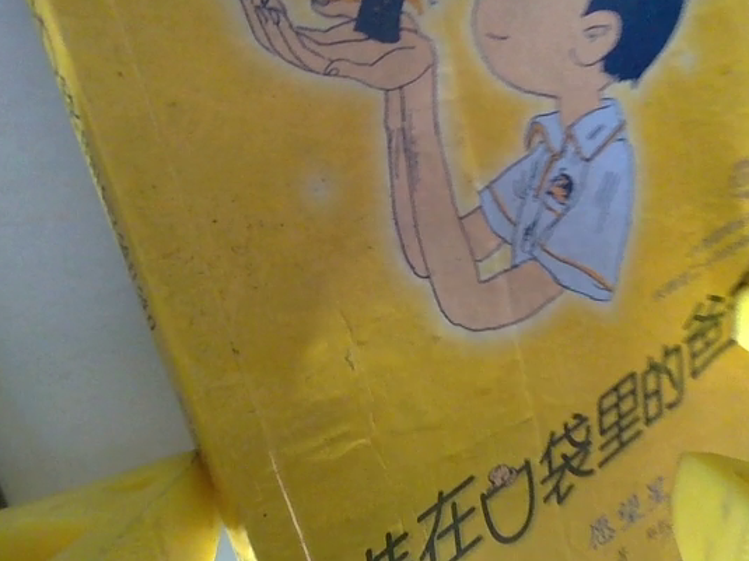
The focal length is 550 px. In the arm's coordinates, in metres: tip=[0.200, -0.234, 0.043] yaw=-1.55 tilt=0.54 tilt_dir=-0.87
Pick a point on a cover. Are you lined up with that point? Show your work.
Cover: pixel (412, 293)
Where the gripper would land: (428, 460)
Offset right in the image: about -0.002 m
Offset up in the image: about 0.031 m
Image right, in the arm's axes = (cos(yaw), sin(yaw)) = (cos(-1.55), sin(-1.55)) = (0.021, -1.000)
Image up, in the arm's axes = (-sin(yaw), cos(yaw)) = (1.000, 0.021)
Move = offset right * image right + offset up * image up = -0.002 * (0.021, -1.000) + 0.031 * (1.000, 0.021) = (0.031, 0.003) m
Target = tip + move = (0.200, -0.234) + (0.031, 0.003) = (0.231, -0.231) m
Distance to move = sqrt(0.031^2 + 0.003^2) = 0.031 m
Lined up (within 0.02 m)? 0.031 >= 0.02, so no
